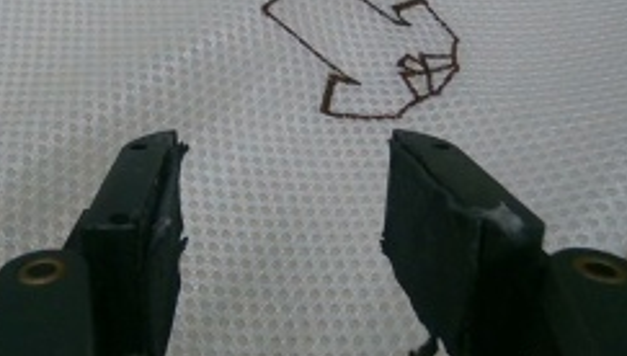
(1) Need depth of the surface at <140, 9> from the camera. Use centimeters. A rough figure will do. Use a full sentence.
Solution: The surface at <140, 9> is at a depth of 19cm.
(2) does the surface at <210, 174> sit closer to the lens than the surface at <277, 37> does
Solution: Yes
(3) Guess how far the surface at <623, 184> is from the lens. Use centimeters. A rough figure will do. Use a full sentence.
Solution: The depth of the surface at <623, 184> is 19cm.
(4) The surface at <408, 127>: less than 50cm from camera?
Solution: Yes
